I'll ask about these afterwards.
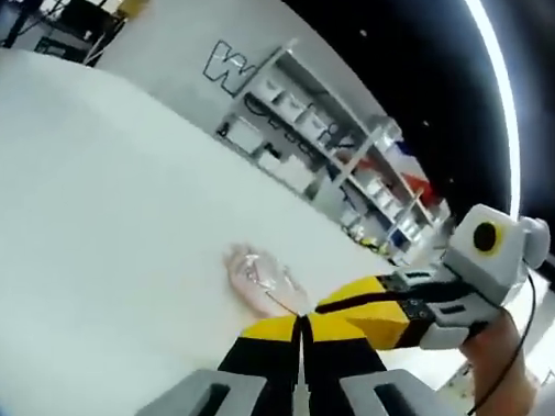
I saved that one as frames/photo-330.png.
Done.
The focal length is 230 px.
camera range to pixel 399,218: 13.1 feet
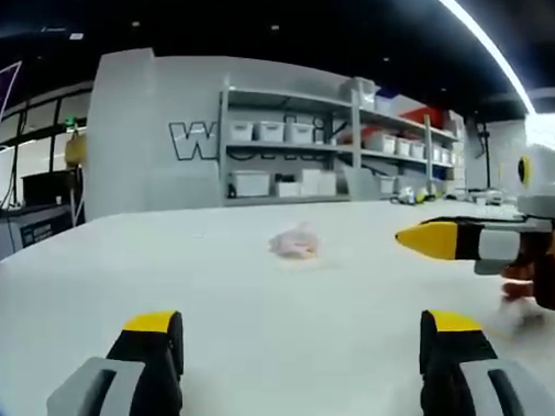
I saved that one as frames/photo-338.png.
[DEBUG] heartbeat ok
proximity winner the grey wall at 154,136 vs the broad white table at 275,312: the broad white table
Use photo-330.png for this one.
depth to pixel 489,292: 0.3 feet
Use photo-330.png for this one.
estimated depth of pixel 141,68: 6.8 feet
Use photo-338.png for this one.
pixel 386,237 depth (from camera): 1.5 feet
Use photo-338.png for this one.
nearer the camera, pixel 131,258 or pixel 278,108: pixel 131,258
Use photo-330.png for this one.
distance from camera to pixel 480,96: 5.9 feet
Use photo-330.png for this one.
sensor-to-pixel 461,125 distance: 8.6 feet
